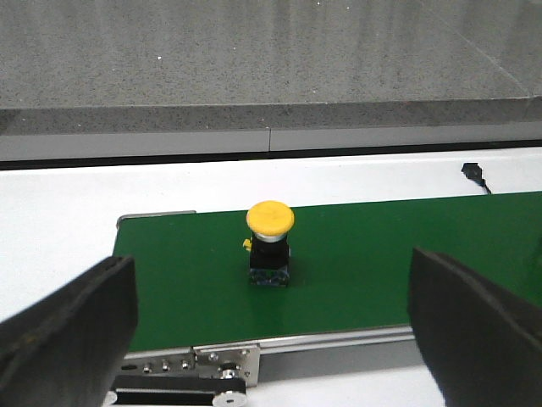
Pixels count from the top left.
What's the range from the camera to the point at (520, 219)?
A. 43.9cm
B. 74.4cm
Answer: A
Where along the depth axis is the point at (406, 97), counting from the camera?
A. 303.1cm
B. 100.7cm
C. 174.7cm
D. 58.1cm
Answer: D
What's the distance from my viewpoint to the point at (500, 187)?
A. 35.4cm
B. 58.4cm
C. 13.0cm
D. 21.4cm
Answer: B
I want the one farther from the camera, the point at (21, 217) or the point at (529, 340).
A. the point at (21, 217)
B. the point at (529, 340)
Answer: A
